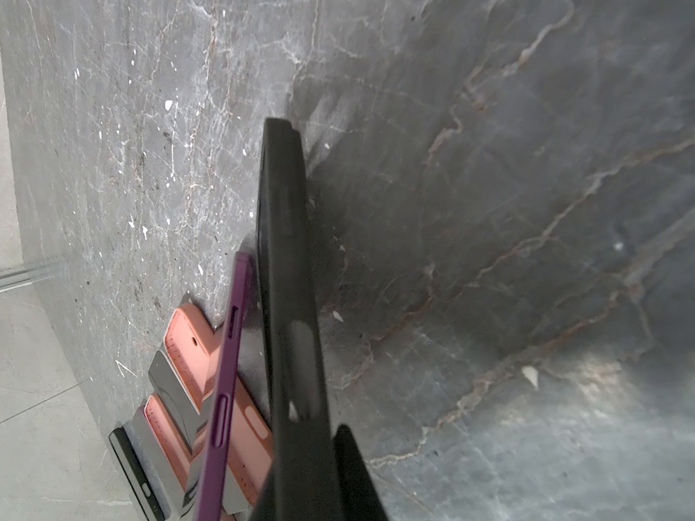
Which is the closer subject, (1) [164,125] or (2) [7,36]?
(1) [164,125]

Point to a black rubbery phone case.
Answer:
(282,222)

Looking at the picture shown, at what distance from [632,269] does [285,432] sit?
97mm

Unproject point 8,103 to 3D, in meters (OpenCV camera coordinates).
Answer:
(-0.470, -0.205, 0.405)

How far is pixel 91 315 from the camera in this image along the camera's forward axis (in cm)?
42.8

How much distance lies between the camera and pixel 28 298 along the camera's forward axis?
712 mm

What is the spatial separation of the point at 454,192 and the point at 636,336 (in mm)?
61

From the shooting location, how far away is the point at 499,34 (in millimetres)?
95

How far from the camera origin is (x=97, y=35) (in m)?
0.221

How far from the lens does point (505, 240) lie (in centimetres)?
10.9

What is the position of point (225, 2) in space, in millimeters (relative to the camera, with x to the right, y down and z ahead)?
(-58, -113, 146)

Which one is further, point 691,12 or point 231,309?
point 231,309

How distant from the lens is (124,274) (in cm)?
31.2

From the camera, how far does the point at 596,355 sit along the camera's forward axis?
10.4 cm

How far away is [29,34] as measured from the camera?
298 mm

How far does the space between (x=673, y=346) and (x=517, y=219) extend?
4.7cm

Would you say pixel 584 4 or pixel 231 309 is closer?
pixel 584 4

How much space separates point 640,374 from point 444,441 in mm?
73
